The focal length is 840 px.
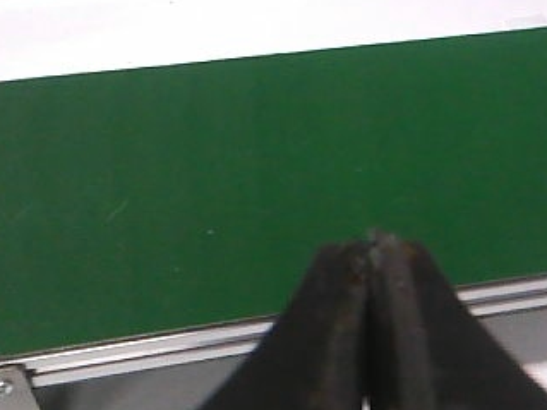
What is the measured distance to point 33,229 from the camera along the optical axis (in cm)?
35.6

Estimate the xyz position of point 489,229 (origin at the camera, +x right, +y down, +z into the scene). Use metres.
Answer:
(0.089, 0.010, 0.345)

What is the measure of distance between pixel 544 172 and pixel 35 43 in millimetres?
326

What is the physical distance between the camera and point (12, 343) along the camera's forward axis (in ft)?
1.059

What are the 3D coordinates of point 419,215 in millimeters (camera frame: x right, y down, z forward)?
(61, 5, 351)

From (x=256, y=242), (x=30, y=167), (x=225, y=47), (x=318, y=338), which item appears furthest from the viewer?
(x=225, y=47)

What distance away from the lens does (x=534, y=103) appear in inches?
15.38

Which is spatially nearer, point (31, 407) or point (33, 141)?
point (31, 407)

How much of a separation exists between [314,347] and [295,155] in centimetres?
28.9

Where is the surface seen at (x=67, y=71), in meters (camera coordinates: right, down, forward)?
(-0.122, -0.081, 0.515)

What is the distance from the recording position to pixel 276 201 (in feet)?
1.178

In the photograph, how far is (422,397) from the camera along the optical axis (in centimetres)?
8.0

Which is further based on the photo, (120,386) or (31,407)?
(120,386)

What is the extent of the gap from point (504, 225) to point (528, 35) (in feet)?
0.423

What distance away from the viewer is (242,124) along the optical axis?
389mm

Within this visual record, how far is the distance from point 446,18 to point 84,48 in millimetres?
231

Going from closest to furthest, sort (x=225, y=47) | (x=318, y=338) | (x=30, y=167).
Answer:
(x=318, y=338) < (x=30, y=167) < (x=225, y=47)

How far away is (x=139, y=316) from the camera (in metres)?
0.327

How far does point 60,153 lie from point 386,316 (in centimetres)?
30.3

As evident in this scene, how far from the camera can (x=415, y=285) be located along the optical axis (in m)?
0.101

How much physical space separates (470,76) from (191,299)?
177mm

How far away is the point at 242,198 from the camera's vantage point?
0.361 m

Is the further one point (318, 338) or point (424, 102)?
point (424, 102)
